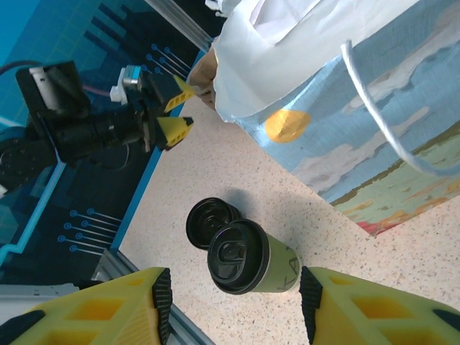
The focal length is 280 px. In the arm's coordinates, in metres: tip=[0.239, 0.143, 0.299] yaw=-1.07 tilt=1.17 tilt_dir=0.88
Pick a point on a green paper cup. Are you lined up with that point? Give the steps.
Green paper cup: at (248, 261)
Going straight down, the gripper lands at: (428, 328)
Gap right in the image: about -0.126 m
Gap up in the image: about 0.066 m
Image right, in the arm's axes = (cos(yaw), sin(yaw)) = (cos(-1.07), sin(-1.07)) = (0.480, -0.877)
Image up, in the arm's axes = (-sin(yaw), cos(yaw)) = (0.877, 0.480)
Move = gap right * image right + gap up * image up = -0.126 * (0.480, -0.877) + 0.066 * (0.877, 0.480) = (-0.003, 0.142) m
New position = tip + move = (0.239, 0.143) + (-0.003, 0.142) = (0.236, 0.285) m
Distance to move = sqrt((-0.003)^2 + 0.142^2) = 0.142 m
Lined up (within 0.02 m)? 0.142 >= 0.02, so no
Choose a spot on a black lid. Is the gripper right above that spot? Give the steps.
Black lid: at (211, 213)
Going straight down, the gripper lands at: (428, 328)
Gap right in the image: about -0.263 m
Gap up in the image: about 0.191 m
Image right, in the arm's axes = (cos(yaw), sin(yaw)) = (cos(-1.07), sin(-1.07)) = (0.480, -0.877)
Image up, in the arm's axes = (-sin(yaw), cos(yaw)) = (0.877, 0.480)
Move = gap right * image right + gap up * image up = -0.263 * (0.480, -0.877) + 0.191 * (0.877, 0.480) = (0.041, 0.322) m
New position = tip + move = (0.239, 0.143) + (0.041, 0.322) = (0.280, 0.465) m
Distance to move = sqrt(0.041^2 + 0.322^2) = 0.325 m
Lined up (within 0.02 m)? 0.325 >= 0.02, so no
